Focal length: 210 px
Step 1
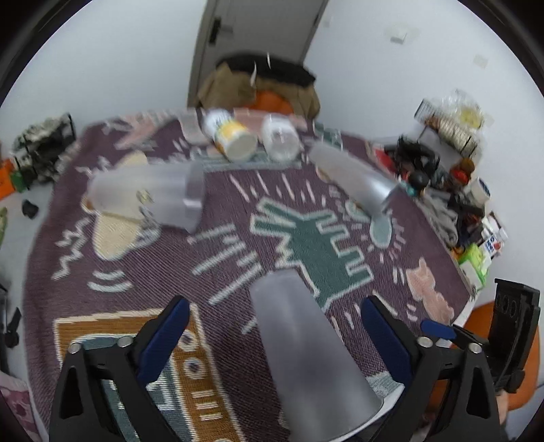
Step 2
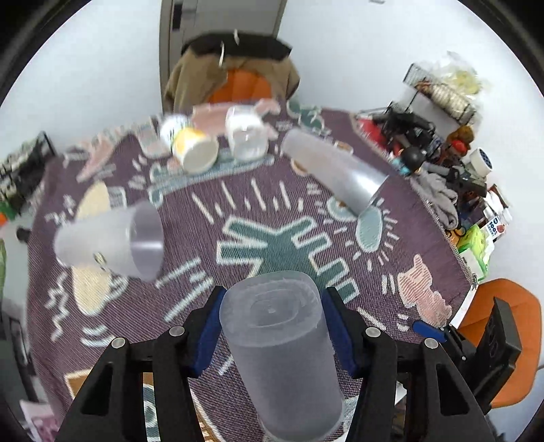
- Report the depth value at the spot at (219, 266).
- Approximately 24.4 centimeters.
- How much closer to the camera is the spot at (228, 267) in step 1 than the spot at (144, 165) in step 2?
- 6.8 centimeters.
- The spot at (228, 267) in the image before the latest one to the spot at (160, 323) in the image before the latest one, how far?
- Approximately 15.4 centimeters.
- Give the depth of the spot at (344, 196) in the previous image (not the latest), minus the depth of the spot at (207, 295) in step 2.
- 16.3 centimeters.
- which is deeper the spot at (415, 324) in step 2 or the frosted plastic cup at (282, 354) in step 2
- The spot at (415, 324) in step 2.
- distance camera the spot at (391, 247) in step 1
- Approximately 33.5 centimeters.
